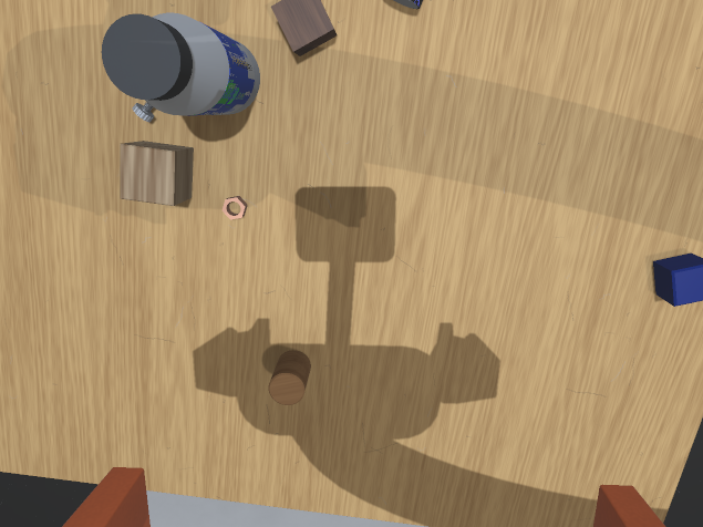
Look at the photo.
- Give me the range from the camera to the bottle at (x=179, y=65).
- About 19.0 cm
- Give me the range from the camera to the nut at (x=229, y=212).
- About 31.3 cm
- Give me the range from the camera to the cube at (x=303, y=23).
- About 26.2 cm
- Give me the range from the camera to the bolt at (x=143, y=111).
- About 29.2 cm
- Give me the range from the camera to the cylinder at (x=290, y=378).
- About 31.2 cm
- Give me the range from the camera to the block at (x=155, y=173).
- About 28.1 cm
